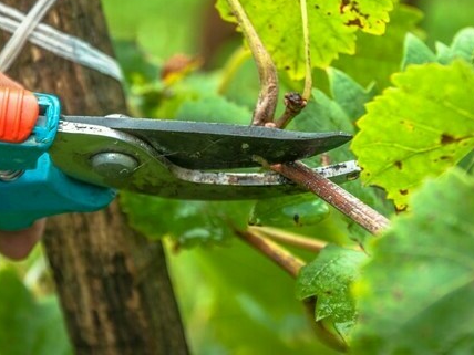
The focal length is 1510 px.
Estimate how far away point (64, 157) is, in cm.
48.1
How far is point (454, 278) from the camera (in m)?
0.388
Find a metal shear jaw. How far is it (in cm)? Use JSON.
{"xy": [163, 174], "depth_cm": 48.6}
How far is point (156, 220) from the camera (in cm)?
55.5
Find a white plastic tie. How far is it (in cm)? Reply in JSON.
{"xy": [44, 31], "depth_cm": 55.7}
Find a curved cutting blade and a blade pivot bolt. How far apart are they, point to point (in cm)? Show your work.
Curved cutting blade: at (217, 141), depth ≈ 46.4 cm
Blade pivot bolt: at (114, 164), depth ≈ 47.6 cm
Offset in the image plane ≈ 3.3 cm
Depth offset = 47.6 - 46.4 = 1.2 cm
Total distance = √(offset in the image plane² + depth offset²) = √(3.3² + 1.2²) = 3.5 cm
